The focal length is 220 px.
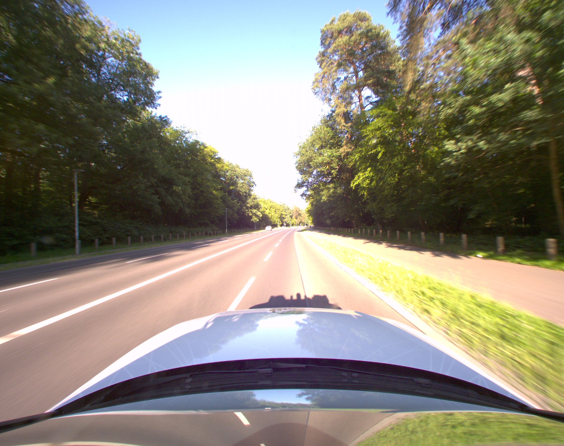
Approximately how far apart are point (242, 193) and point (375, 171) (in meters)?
45.8

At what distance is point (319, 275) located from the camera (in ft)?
21.9

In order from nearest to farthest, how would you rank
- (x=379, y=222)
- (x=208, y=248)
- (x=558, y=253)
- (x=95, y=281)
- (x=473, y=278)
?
(x=473, y=278)
(x=95, y=281)
(x=558, y=253)
(x=208, y=248)
(x=379, y=222)

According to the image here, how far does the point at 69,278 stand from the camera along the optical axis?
6587mm

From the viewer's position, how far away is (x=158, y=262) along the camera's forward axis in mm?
9489

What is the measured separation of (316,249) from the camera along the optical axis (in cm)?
1352

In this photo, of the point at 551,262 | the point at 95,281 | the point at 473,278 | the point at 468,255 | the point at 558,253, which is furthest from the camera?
the point at 468,255

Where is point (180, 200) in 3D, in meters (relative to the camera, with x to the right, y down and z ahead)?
(-13.88, -2.98, 30.14)

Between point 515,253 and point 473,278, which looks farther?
point 515,253

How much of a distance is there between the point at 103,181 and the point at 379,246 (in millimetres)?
21239

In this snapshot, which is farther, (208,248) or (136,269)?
(208,248)

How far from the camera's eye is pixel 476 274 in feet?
20.0

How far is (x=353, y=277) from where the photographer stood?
6.37 meters

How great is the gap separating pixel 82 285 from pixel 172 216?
3278 centimetres

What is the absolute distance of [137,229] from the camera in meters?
22.3

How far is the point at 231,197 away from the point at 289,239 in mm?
38589

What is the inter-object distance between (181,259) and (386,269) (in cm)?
874

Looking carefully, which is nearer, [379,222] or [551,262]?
[551,262]

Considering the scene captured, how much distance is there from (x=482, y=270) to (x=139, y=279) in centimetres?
1031

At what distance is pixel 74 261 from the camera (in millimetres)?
9762

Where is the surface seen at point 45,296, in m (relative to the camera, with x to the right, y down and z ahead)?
(-5.32, 1.64, 4.98)

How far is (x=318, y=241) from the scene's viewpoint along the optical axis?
64.0 feet

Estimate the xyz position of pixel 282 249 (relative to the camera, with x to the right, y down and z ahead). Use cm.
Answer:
(3, 166, 1395)
